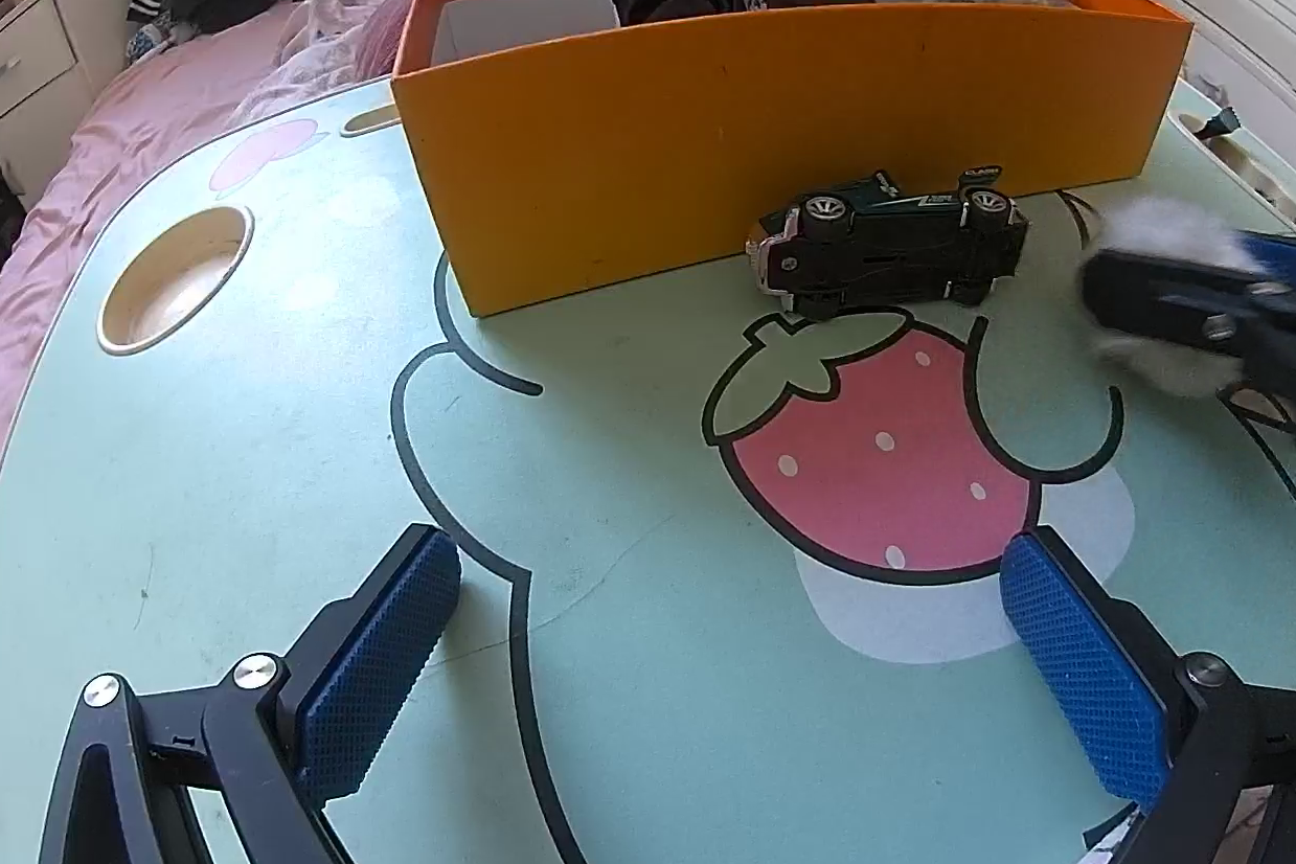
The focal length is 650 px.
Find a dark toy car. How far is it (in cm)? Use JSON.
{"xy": [888, 253], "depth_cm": 14.7}
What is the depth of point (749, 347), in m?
0.152
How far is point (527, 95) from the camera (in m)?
0.119
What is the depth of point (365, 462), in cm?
13.0
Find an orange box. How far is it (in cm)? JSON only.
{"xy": [783, 139], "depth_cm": 14.6}
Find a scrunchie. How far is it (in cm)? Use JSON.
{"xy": [1164, 244], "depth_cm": 12.3}
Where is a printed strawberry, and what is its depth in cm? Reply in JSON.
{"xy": [878, 431], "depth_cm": 13.7}
